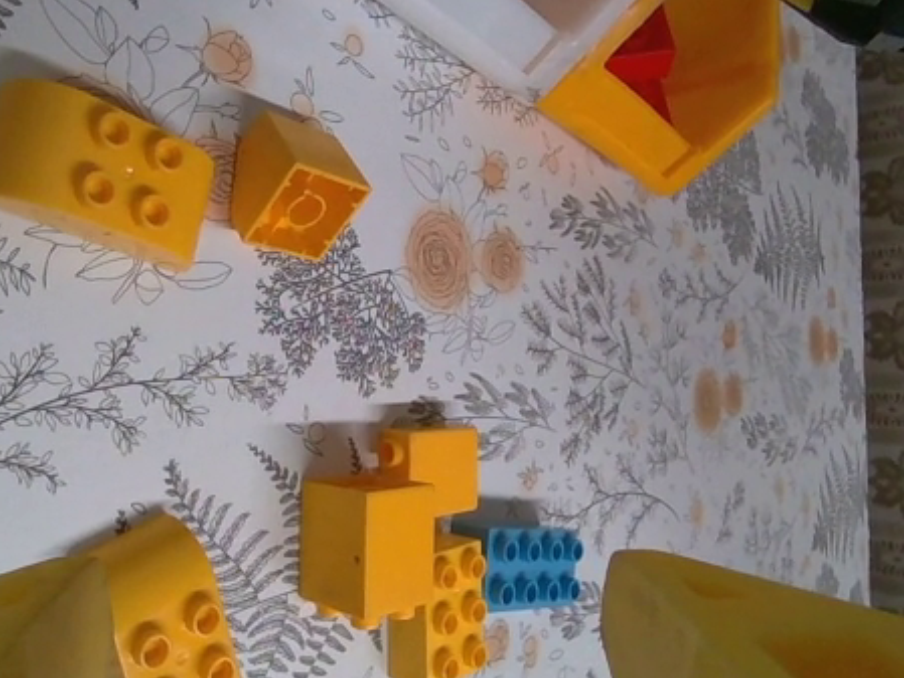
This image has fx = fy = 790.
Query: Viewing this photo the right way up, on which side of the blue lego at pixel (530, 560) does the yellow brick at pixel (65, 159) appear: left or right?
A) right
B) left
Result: B) left
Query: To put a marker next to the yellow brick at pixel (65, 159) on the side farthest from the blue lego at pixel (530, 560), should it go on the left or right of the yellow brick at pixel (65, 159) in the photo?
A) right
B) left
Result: B) left
